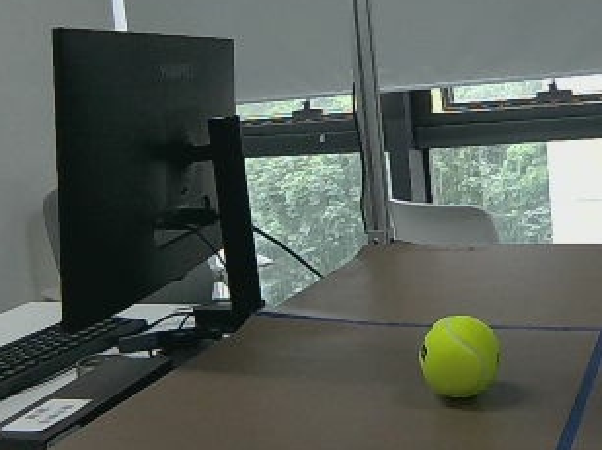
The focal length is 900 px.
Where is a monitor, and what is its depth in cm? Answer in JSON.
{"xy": [147, 127], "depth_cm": 109.2}
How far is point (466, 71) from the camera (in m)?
2.529
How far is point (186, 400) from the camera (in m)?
0.802
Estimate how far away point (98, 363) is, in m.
1.092
